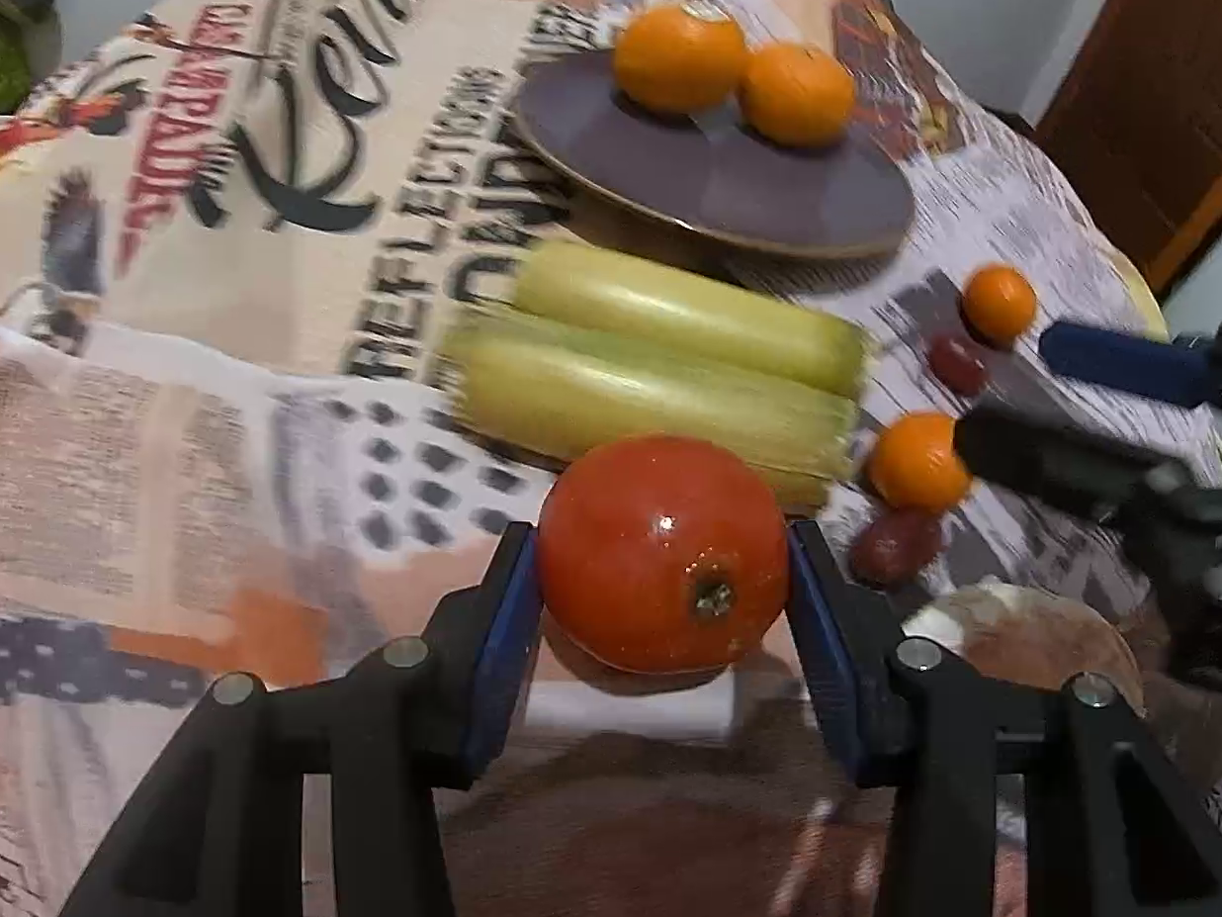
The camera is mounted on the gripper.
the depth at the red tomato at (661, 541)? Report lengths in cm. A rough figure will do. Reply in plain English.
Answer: In camera coordinates, the red tomato at (661, 541) has a depth of 10 centimeters.
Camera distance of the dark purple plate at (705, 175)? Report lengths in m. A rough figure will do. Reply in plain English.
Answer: The dark purple plate at (705, 175) sits 0.26 meters from the camera.
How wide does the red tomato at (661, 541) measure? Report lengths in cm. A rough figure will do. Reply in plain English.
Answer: In reality, the red tomato at (661, 541) is 5 centimeters wide.
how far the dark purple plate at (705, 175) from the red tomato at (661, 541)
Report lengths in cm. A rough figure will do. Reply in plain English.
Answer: distance from the dark purple plate at (705, 175) to the red tomato at (661, 541) is roughly 20 centimeters
